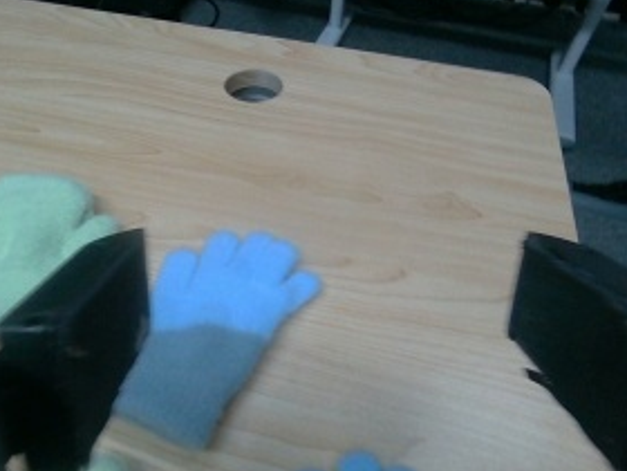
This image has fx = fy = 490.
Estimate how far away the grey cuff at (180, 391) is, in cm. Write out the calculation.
Real size: about 5.6 cm
Edges: (159, 434), (212, 328)
Size in pixels = sqrt((212 - 159)^2 + (434 - 328)^2) = 119 px
Distance from the camera = focal length * real size / size in pixels = 490 * 5.6 / 119 = 23.1 cm
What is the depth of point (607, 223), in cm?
122.2
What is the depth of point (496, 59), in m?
1.660
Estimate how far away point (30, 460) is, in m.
0.068
